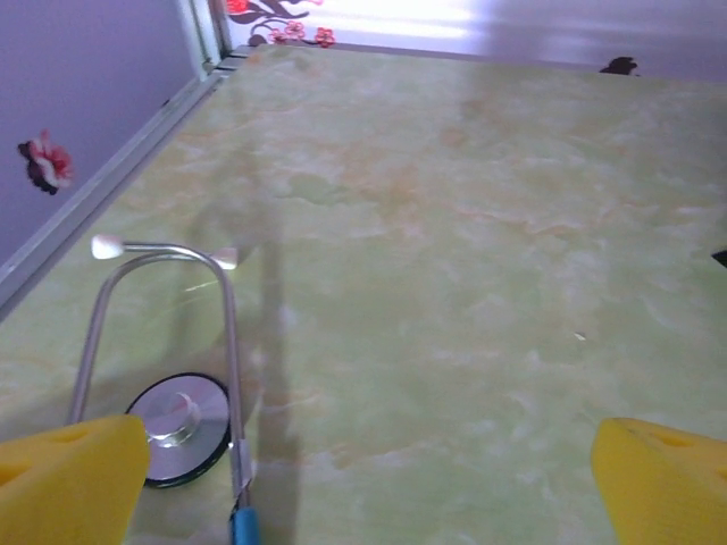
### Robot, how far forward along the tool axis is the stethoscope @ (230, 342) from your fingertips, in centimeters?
9 cm

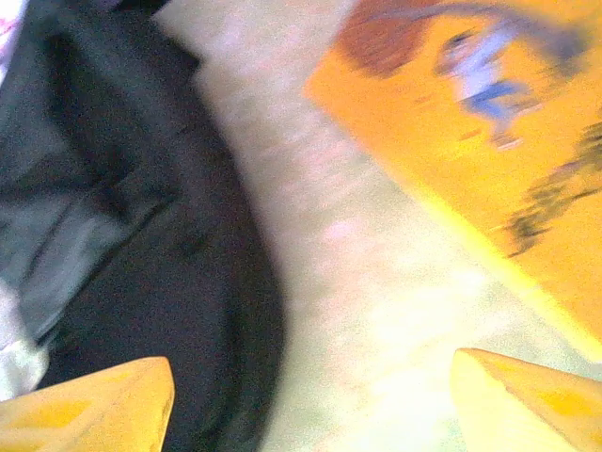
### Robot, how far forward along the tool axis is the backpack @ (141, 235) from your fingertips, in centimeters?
17 cm

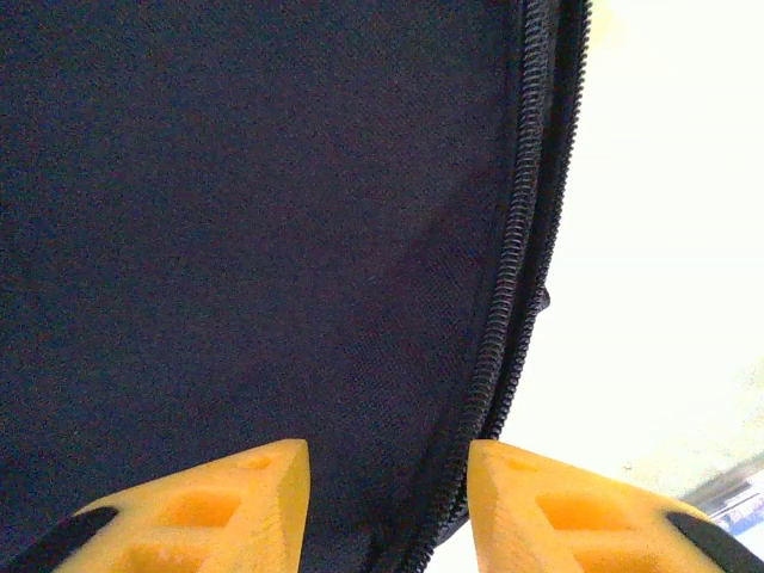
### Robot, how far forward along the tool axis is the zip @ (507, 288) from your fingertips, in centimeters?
3 cm

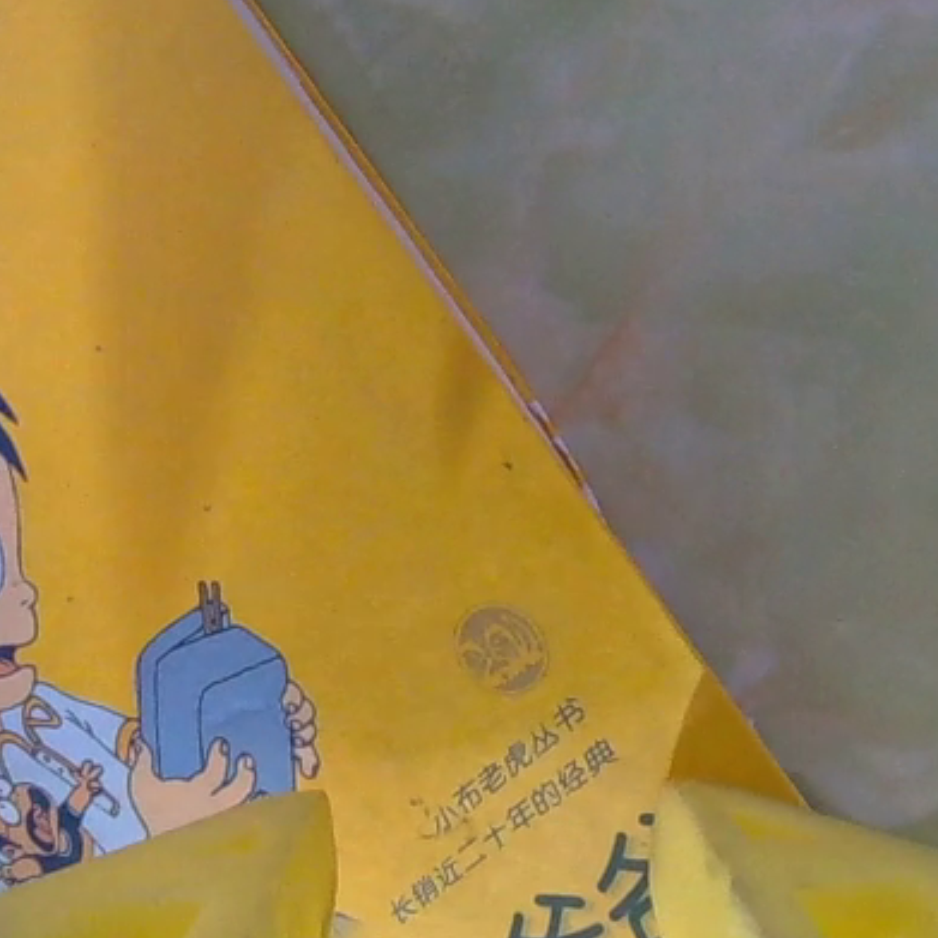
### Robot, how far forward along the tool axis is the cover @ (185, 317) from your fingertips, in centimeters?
4 cm

